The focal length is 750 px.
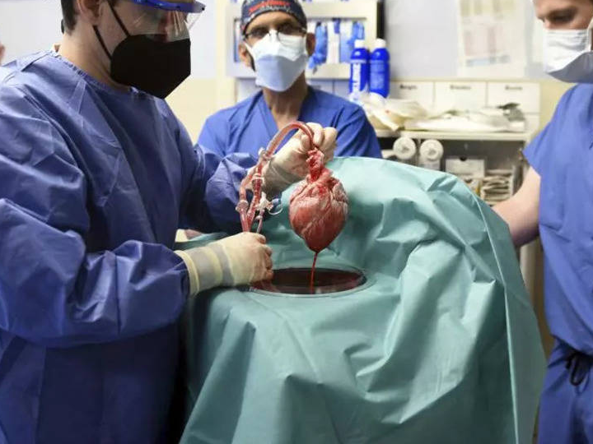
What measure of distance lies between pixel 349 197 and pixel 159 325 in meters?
0.44

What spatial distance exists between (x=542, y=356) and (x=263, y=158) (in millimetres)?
611

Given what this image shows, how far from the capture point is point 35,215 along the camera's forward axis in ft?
3.19

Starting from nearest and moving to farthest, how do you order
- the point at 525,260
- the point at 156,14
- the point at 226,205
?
the point at 156,14
the point at 226,205
the point at 525,260

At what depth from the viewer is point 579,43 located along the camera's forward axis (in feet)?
5.34

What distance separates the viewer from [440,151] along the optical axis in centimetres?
267

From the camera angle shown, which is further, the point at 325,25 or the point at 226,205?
the point at 325,25

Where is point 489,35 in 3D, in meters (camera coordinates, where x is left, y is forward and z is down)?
(-0.77, 2.92, -0.74)

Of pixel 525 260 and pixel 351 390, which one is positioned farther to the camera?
pixel 525 260

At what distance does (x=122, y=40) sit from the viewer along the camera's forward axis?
115 cm

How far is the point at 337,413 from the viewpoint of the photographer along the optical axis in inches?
38.2

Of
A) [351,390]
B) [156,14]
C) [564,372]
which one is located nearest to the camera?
[351,390]

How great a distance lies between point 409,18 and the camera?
9.88 feet

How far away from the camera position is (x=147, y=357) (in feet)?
3.70

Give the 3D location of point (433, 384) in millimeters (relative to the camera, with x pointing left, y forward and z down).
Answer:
(-184, 1004, 217)

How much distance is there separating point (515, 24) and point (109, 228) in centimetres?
225

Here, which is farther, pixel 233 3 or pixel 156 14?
pixel 233 3

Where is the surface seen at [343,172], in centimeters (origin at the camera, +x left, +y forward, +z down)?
(-9, 139, -9)

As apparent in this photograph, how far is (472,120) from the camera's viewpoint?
8.98 feet

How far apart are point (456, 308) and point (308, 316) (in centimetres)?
23

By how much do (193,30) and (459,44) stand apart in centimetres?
116

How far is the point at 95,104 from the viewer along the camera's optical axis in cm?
114

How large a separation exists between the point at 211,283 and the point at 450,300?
35cm
